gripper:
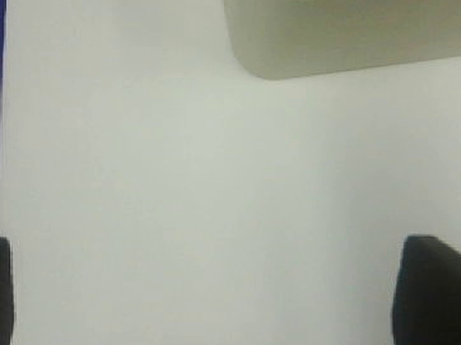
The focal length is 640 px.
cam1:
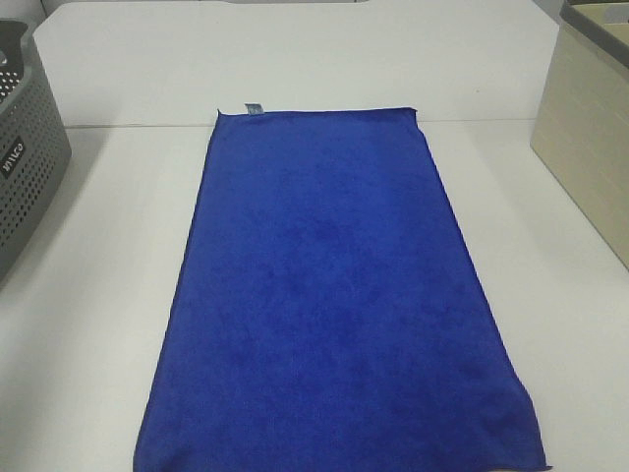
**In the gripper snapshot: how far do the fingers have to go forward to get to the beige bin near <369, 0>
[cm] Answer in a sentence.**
Only counting the approach direction, the beige bin near <369, 0> is forward of the fingertip plane by 26.3 cm.

